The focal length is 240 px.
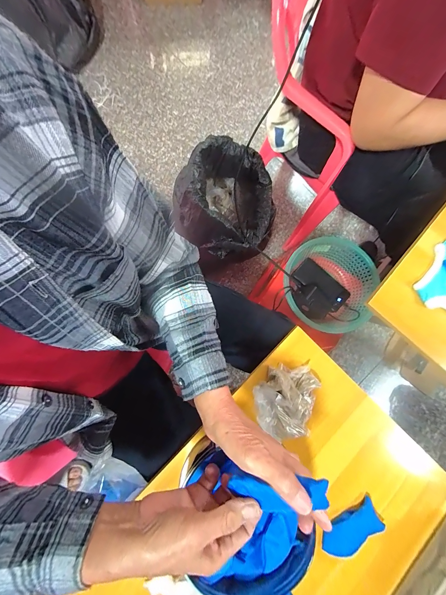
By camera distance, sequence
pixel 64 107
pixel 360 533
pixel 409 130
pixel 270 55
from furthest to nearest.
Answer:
pixel 270 55
pixel 409 130
pixel 360 533
pixel 64 107

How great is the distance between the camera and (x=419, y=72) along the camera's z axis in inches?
14.82

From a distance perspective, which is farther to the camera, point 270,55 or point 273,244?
point 270,55

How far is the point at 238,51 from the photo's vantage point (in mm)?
1173

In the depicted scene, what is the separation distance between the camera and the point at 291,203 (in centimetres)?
104.5

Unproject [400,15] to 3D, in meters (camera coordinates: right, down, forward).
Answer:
(0.266, -0.423, 0.358)

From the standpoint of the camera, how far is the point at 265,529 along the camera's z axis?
1.094ft

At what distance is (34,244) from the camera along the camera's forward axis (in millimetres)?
172

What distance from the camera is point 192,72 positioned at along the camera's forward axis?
1.140m

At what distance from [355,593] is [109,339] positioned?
0.548m

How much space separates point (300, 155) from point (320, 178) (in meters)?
0.082

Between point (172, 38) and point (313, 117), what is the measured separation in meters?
1.159

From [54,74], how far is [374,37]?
504mm

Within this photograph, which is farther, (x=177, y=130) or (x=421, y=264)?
(x=177, y=130)

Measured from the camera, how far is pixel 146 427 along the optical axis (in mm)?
438

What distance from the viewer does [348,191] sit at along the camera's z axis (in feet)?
2.043

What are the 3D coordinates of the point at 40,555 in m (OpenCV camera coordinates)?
(-0.169, 0.238, 0.222)

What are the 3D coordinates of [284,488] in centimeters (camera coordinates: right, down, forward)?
(5.5, 17.0, 21.4)

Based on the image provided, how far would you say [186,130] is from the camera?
1073 millimetres

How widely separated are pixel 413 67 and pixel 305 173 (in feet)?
1.080

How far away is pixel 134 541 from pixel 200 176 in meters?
0.602

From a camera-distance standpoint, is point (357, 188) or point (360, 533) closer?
point (360, 533)

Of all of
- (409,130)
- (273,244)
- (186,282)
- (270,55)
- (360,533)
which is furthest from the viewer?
(270,55)
